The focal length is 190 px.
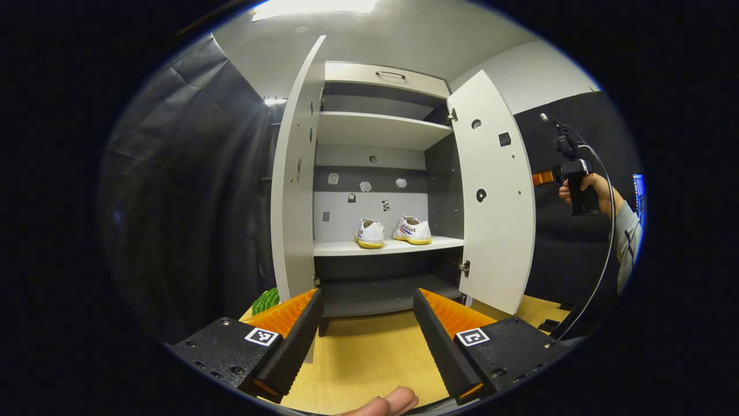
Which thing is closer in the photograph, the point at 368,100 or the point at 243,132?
the point at 368,100

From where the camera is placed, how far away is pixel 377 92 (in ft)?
1.792

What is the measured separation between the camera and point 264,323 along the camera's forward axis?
78 mm

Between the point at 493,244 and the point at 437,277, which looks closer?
the point at 493,244

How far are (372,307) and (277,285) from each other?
0.344 m

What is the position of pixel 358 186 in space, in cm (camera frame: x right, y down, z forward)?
(-4.5, -11.1, 73.5)

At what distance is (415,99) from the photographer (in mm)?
580

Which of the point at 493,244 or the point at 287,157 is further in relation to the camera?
the point at 493,244

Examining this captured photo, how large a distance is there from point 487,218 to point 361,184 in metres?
0.496

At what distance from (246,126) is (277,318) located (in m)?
1.123

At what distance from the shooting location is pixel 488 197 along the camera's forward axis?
402mm

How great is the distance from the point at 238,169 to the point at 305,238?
2.541 ft

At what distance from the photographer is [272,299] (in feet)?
1.537

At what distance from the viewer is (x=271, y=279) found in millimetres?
898

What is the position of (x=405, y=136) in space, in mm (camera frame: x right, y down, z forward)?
(134, -320, 632)

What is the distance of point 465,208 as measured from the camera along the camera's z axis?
0.503 m

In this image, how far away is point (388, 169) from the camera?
75.5cm

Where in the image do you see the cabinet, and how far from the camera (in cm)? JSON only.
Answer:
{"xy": [381, 130], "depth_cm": 59.5}
